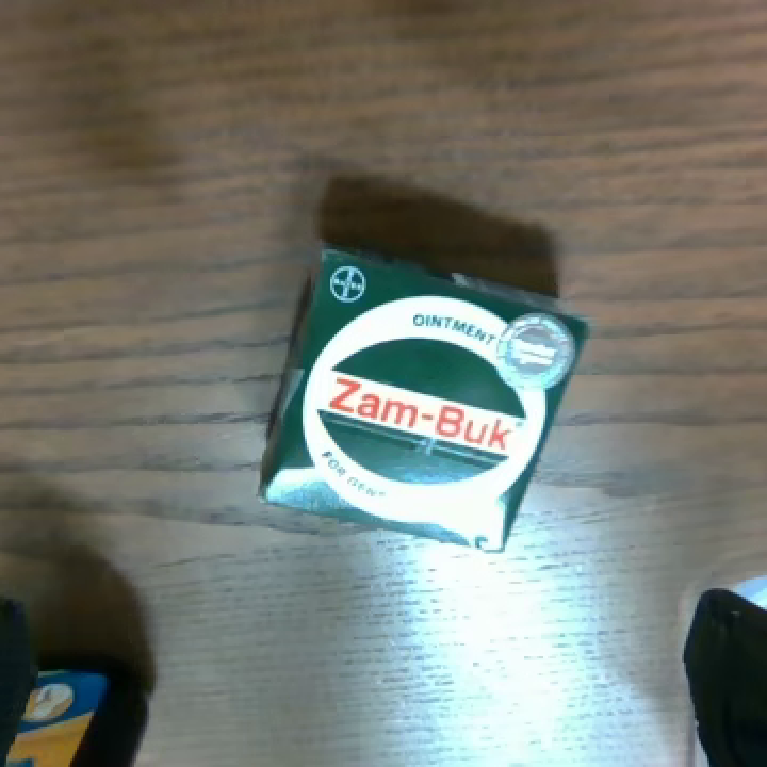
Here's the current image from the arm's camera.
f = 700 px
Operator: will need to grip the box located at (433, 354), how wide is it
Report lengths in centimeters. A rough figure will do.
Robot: Around 6 cm across.
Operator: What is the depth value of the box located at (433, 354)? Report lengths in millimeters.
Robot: About 153 mm from the camera.
